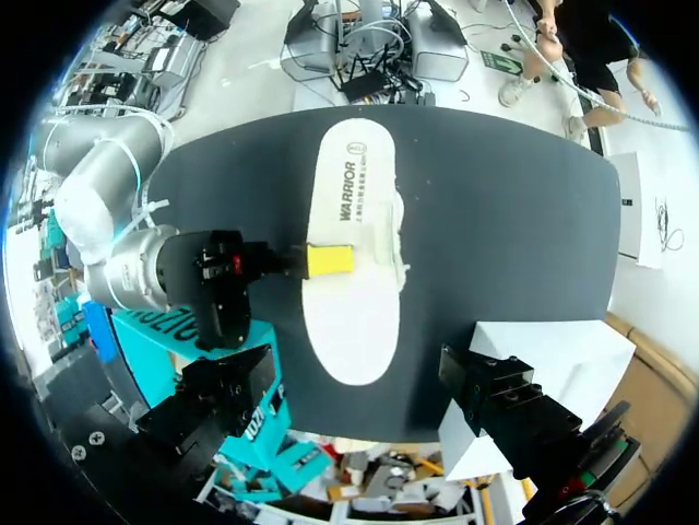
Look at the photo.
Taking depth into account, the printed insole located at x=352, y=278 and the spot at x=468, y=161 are 0.257 metres apart.
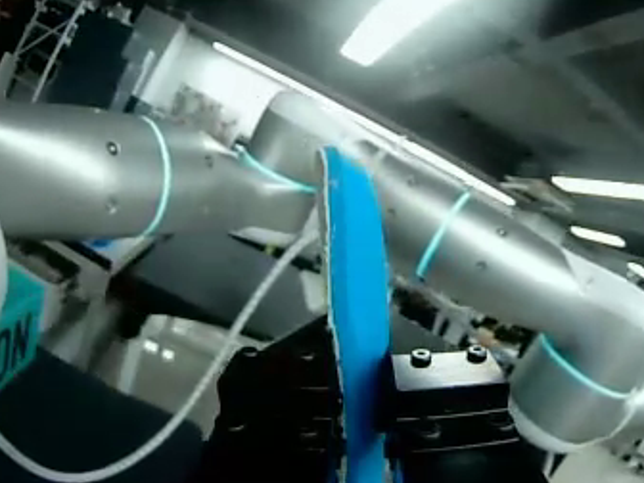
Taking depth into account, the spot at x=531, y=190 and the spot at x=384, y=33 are 3.085 metres apart.
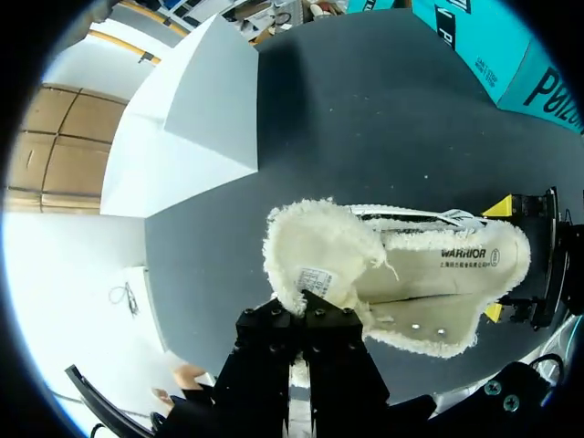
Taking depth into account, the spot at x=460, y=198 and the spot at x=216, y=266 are 0.330 metres apart.
